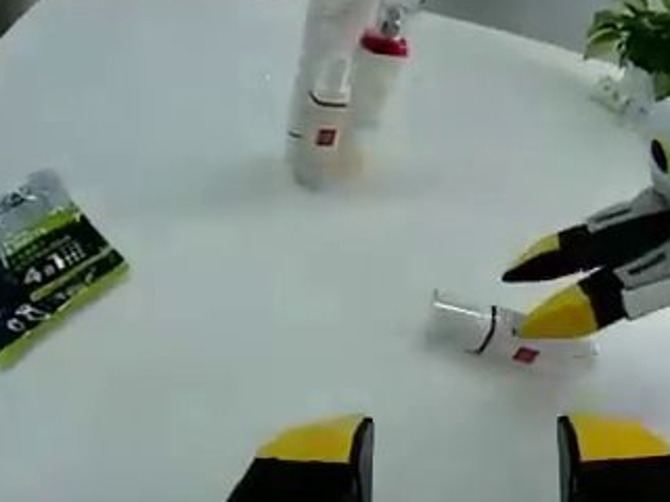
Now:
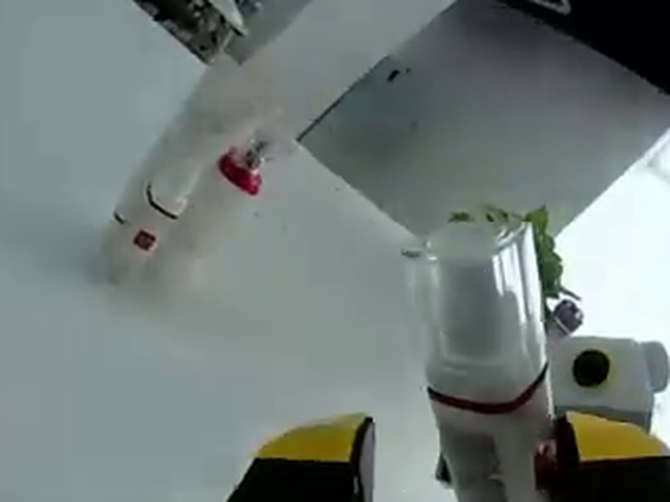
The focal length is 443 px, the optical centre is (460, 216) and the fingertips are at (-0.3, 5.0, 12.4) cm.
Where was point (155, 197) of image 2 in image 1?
[320, 96]
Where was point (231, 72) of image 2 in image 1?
out of view
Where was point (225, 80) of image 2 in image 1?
out of view
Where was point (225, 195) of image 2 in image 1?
[380, 69]
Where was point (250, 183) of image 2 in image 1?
[397, 48]
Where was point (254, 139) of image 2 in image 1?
[382, 11]
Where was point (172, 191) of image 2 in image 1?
[332, 84]
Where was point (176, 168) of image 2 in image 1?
[327, 64]
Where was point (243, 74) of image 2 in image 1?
out of view
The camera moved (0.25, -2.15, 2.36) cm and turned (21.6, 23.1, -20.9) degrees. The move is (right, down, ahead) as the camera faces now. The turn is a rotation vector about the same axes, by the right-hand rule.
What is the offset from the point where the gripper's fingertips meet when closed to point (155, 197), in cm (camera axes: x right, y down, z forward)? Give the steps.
Same point in image 1: (320, 96)
Lens distortion: too large to triangulate
Depth ≈ 25.3 cm
Right of the camera ≈ -21.0 cm
Down from the camera ≈ -1.3 cm
Offset = (right, down, depth) - fingertips = (-21.0, -1.3, 25.3) - (-0.3, 5.0, 12.4) = (-20.7, -6.3, 12.9) cm
Between the fingers? no
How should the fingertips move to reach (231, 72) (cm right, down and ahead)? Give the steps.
Same point in image 1: out of view, so can't triangulate
Depth ≈ 27.0 cm
Right of the camera ≈ -16.1 cm
Down from the camera ≈ -10.2 cm
Offset = (right, down, depth) - fingertips = (-16.1, -10.2, 27.0) - (-0.3, 5.0, 12.4) = (-15.8, -15.2, 14.6) cm
Between the fingers? no
